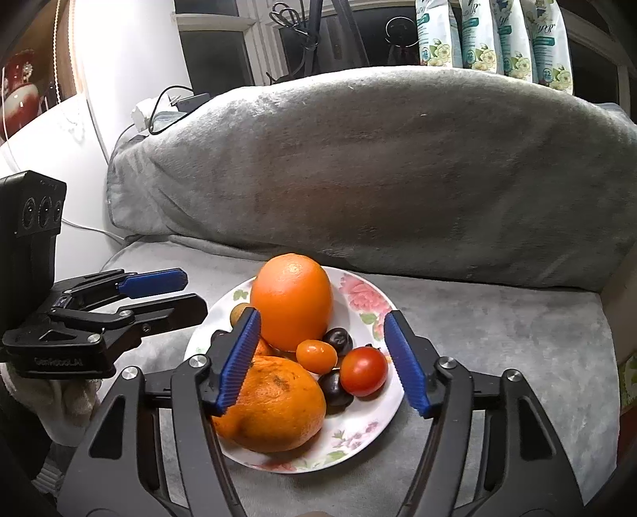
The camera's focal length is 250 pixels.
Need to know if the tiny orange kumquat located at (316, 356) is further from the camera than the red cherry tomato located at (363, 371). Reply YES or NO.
YES.
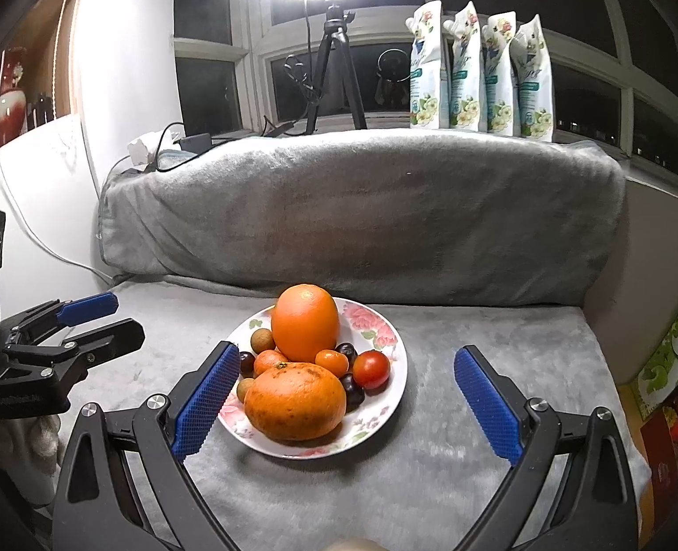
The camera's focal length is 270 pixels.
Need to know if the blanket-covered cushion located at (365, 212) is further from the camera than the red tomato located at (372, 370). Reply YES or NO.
YES.
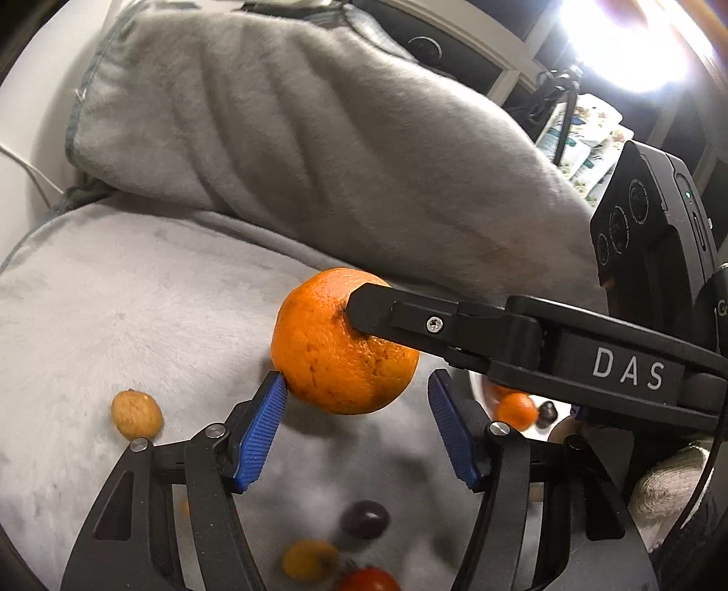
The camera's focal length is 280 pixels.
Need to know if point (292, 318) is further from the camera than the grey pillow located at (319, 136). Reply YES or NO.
NO.
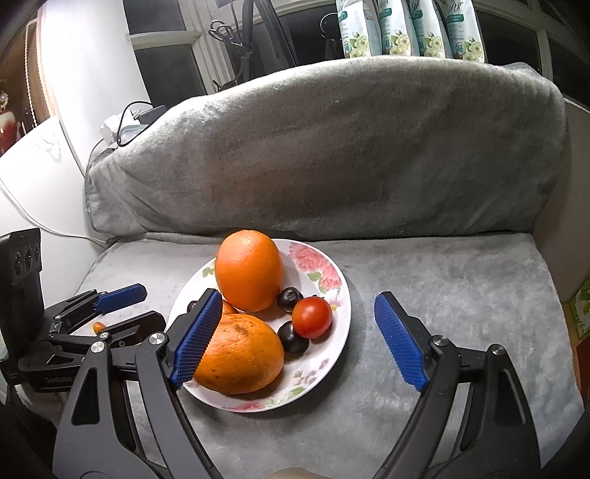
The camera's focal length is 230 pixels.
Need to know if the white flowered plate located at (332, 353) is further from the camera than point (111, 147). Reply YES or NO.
NO.
